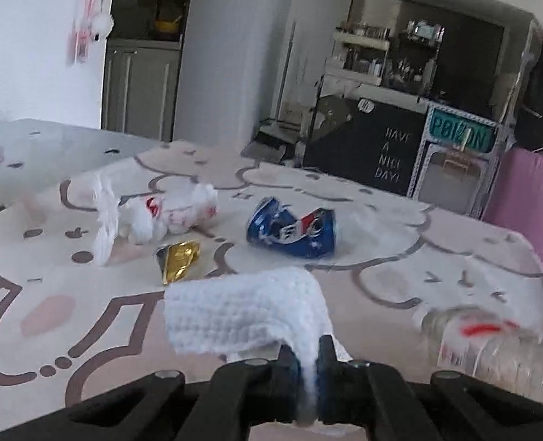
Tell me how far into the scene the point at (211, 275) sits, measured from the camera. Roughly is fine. Looks like 41 cm.
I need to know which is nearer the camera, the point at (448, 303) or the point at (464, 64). Pretty sure it's the point at (448, 303).
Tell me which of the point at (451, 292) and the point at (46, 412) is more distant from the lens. The point at (451, 292) is further away.
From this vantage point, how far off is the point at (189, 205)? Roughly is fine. Looks like 48 cm.
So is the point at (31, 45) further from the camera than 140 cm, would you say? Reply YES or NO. NO
